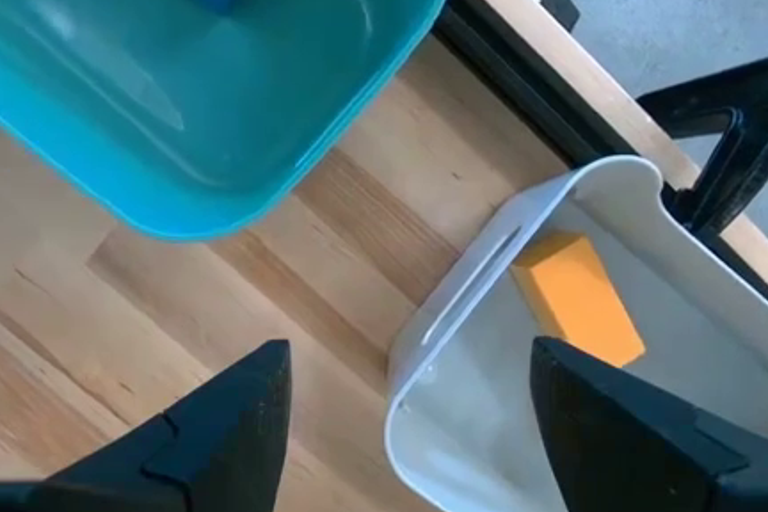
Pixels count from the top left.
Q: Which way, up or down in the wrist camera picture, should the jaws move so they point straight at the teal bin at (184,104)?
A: Up
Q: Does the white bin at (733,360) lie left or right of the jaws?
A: Right
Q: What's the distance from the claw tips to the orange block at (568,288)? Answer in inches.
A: 6.3 in
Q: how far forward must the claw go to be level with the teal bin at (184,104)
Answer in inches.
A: 6.7 in
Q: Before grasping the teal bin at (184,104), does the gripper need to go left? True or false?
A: True
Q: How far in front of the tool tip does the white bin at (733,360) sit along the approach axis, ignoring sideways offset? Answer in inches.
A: 6.2 in
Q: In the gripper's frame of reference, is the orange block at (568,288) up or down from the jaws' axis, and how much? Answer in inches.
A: 1.7 in down
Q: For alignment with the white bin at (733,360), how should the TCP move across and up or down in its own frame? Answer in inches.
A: 6.9 in right, 3.6 in down
